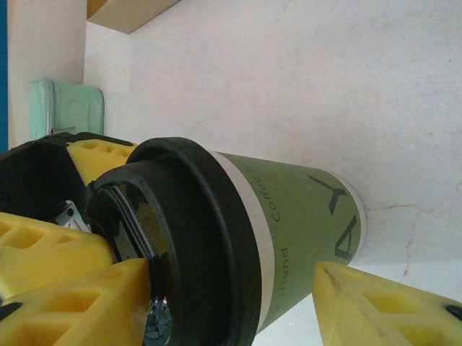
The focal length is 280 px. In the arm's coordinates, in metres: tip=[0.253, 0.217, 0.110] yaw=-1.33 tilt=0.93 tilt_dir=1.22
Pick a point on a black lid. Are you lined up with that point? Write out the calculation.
Black lid: at (201, 250)
Where the gripper would land if it went straight down: (233, 274)
Offset right in the image: about 0.005 m, ignoring height (the point only appears left of the landing spot because of the viewpoint)
Offset up in the image: about 0.012 m
Image right, in the arm's axes = (cos(yaw), sin(yaw)) = (cos(-1.33), sin(-1.33)) = (0.238, -0.971)
Image up, in the arm's axes = (-sin(yaw), cos(yaw)) = (0.971, 0.238)
Move = offset right * image right + offset up * image up = 0.005 * (0.238, -0.971) + 0.012 * (0.971, 0.238) = (0.013, -0.002) m
Goal = tip + move = (0.253, 0.217) + (0.013, -0.002) = (0.266, 0.215) m
Distance to move = sqrt(0.013^2 + (-0.002)^2) = 0.013 m
Lined up (within 0.02 m)? 0.013 < 0.02, so yes
